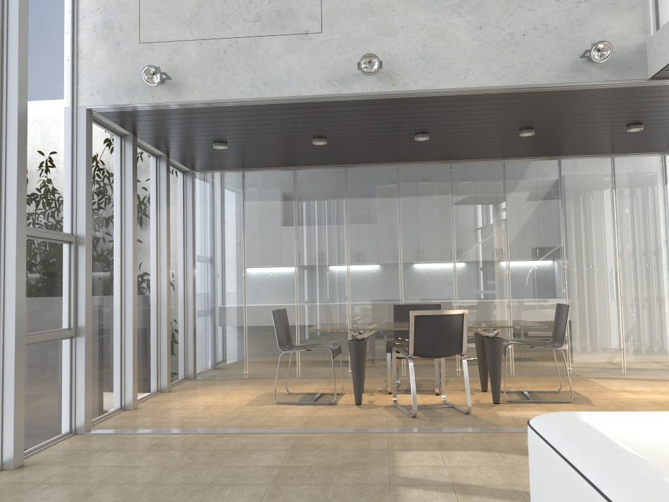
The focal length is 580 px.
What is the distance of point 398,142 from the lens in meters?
6.32

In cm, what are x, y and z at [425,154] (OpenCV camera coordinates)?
(109, -115, 692)

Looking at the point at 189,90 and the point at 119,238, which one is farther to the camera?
the point at 119,238

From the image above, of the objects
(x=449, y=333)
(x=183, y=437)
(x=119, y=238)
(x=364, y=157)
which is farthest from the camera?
(x=364, y=157)

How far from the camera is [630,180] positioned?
23.5ft

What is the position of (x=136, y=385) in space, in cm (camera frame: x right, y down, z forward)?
(-195, 132, 569)

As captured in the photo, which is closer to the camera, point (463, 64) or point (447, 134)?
point (463, 64)

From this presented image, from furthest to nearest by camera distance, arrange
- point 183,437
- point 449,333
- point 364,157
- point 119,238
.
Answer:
1. point 364,157
2. point 119,238
3. point 449,333
4. point 183,437

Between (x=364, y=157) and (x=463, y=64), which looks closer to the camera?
(x=463, y=64)

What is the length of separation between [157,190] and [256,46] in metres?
2.53

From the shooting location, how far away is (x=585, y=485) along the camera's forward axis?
1353mm

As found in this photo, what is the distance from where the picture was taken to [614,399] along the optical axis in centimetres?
560

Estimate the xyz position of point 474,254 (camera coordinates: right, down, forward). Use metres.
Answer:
(1.75, 0.04, 7.24)

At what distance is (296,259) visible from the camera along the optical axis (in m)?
7.45

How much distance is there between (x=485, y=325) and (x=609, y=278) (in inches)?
97.0

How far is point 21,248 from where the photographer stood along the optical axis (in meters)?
3.93

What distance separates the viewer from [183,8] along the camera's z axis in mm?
4841

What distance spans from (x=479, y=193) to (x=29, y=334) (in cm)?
525

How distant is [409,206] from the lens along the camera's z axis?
7361 millimetres

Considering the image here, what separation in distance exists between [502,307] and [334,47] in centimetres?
401

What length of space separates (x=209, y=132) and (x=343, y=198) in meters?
2.20

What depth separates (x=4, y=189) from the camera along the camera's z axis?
389 centimetres

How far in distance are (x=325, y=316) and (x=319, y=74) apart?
137 inches
